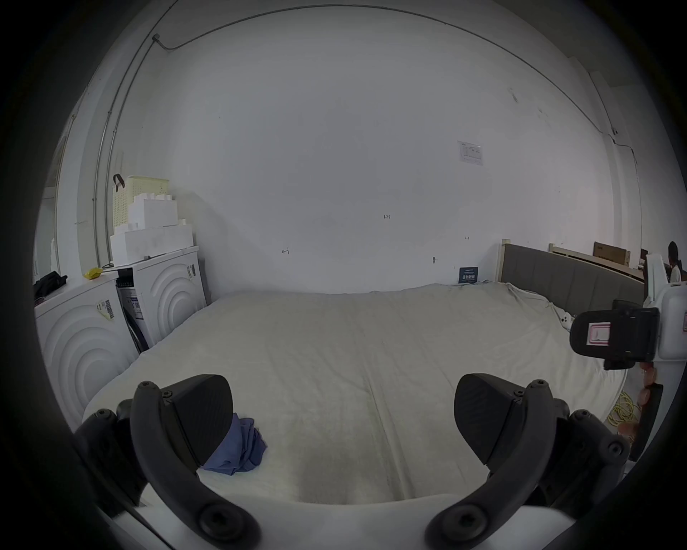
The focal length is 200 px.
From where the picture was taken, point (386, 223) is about 1.240 meters away.
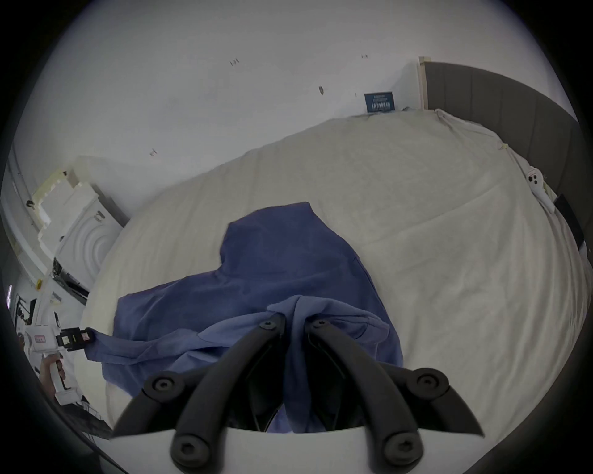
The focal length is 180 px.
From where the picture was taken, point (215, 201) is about 0.497 meters away.
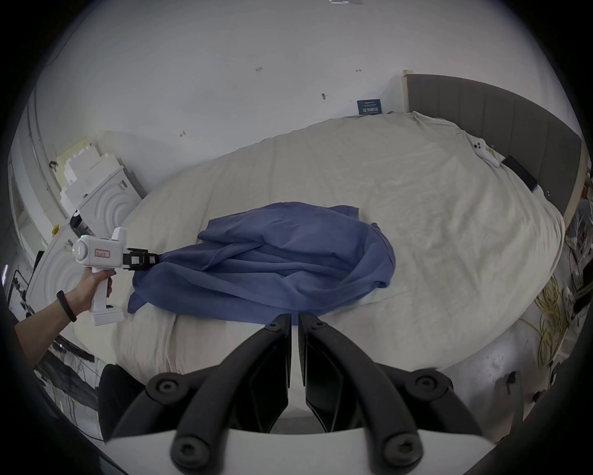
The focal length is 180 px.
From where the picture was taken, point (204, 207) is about 0.493 meters away.
